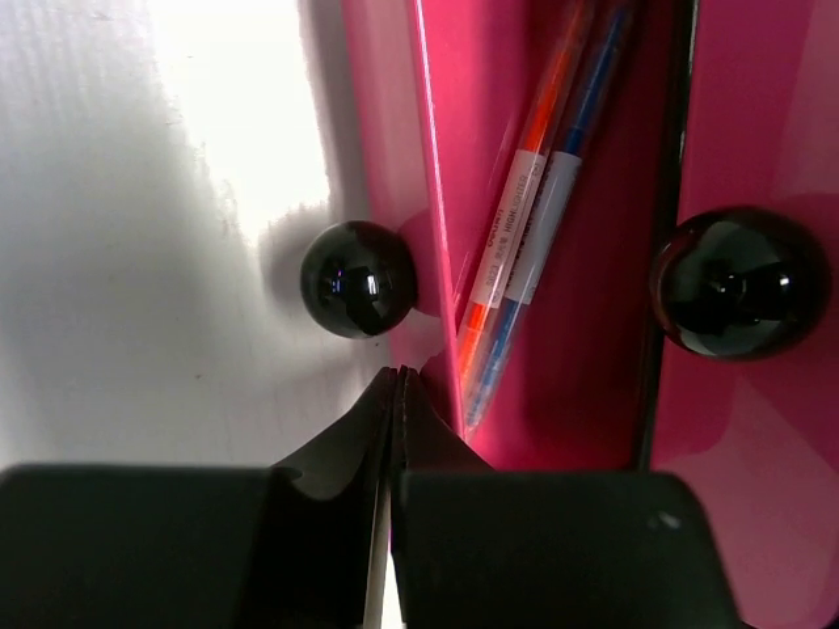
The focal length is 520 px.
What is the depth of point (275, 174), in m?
0.147
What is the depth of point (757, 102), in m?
0.099
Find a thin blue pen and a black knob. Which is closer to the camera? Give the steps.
Thin blue pen: at (548, 206), depth: about 16.0 cm
Black knob: at (741, 274), depth: about 9.1 cm
Depths: 9.1 < 16.0
Closer to the camera: black knob
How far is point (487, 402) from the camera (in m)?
0.178
